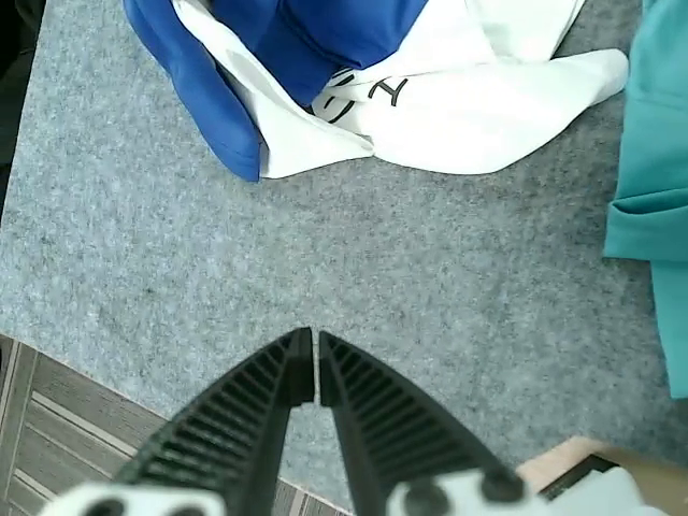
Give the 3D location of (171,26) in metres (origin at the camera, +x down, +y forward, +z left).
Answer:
(-0.096, 0.201, 0.070)

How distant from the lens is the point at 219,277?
31.3 centimetres

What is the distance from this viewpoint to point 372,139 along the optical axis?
0.261m

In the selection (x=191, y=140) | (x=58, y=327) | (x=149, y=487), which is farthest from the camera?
(x=58, y=327)

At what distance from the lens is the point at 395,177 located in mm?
271

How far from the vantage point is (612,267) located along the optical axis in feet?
0.760

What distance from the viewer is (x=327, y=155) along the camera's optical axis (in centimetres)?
27.7

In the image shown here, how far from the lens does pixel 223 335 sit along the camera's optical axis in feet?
1.023

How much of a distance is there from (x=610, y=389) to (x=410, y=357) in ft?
0.317

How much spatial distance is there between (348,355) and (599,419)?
0.560 feet

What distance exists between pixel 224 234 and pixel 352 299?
0.315 ft

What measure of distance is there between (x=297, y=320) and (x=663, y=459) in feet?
0.642

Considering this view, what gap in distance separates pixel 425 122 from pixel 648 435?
18.0 centimetres

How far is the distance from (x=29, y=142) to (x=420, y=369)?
0.343 metres

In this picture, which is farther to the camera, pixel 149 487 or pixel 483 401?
pixel 483 401

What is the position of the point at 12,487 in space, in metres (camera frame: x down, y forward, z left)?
(0.586, 1.235, 0.847)

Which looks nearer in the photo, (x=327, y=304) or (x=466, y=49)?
(x=466, y=49)

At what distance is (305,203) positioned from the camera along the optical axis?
0.291 m

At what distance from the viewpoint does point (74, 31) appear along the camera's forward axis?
1.186 feet

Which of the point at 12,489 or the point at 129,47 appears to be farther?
the point at 12,489

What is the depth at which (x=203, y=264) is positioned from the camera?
0.318 metres

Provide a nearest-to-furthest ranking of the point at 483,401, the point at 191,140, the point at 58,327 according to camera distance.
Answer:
1. the point at 483,401
2. the point at 191,140
3. the point at 58,327

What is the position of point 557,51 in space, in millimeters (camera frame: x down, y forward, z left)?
(-103, 240, -106)
